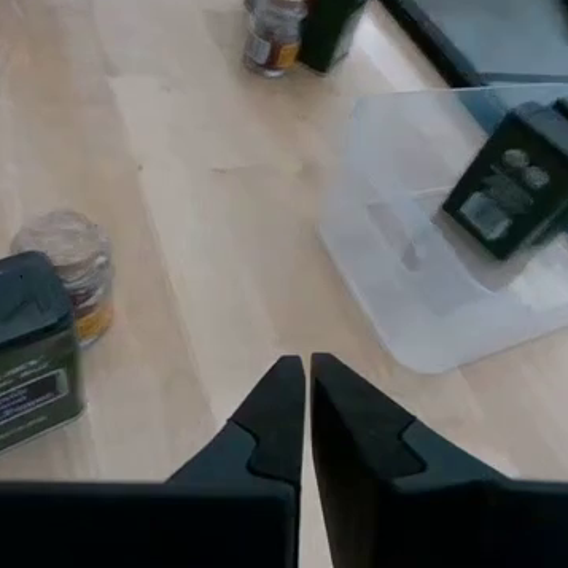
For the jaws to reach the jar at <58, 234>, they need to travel 8.9 centimeters left, 0.2 centimeters up and 10.3 centimeters forward.
